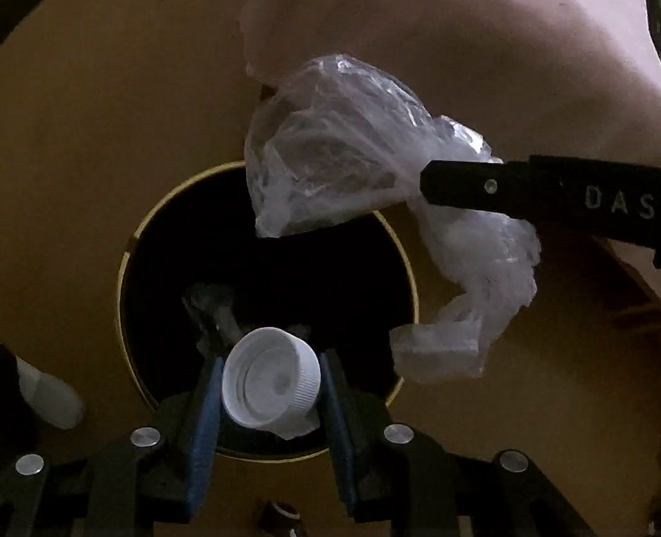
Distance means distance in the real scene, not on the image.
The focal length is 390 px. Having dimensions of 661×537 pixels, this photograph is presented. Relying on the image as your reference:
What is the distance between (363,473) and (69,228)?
56.7cm

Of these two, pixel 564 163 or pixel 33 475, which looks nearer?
pixel 33 475

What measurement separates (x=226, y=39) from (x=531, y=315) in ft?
2.442

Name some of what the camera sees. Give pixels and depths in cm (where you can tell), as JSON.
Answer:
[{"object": "brown lid", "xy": [27, 162], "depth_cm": 46.4}, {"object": "grey crumpled scrap", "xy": [212, 310]}]

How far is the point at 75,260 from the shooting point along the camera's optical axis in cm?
47.0

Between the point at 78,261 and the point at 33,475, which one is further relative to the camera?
the point at 78,261

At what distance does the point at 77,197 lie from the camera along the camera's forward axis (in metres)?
0.485

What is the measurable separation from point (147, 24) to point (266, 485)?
0.822 m

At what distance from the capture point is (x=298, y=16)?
12.35 inches

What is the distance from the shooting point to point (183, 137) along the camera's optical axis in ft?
1.806

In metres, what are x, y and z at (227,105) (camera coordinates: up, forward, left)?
(0.269, 0.580, 0.161)

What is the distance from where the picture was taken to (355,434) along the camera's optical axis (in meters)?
0.083

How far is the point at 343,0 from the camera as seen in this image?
0.276 meters

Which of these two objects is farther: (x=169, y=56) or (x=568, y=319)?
(x=568, y=319)

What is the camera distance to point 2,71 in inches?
18.31

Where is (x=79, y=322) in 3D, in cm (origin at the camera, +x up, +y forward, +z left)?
(-7.8, 45.8, 34.8)

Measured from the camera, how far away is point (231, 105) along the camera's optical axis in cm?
58.2

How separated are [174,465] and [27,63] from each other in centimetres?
79.3
